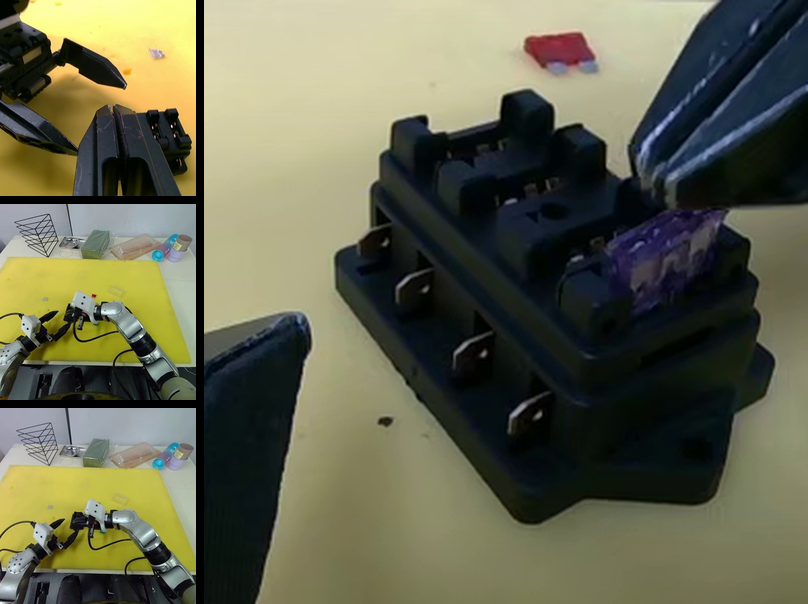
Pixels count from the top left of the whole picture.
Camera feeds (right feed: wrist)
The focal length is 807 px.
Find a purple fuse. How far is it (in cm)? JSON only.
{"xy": [658, 260], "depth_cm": 11.2}
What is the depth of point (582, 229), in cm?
12.1
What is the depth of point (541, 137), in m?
0.147
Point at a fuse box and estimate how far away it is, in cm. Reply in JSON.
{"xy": [549, 330], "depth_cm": 11.4}
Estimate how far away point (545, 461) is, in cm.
12.0
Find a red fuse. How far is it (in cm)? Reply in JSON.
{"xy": [557, 48], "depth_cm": 25.0}
